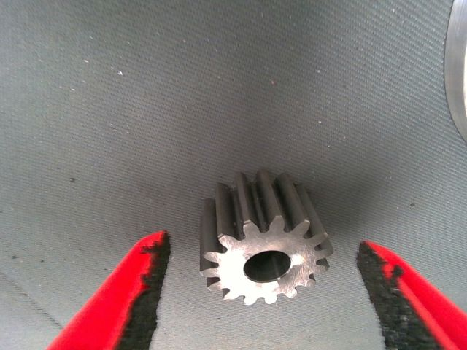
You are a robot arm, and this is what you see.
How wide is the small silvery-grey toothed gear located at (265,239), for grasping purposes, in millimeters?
40 millimeters or so.
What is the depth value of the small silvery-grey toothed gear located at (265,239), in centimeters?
8.1 centimeters from the camera.
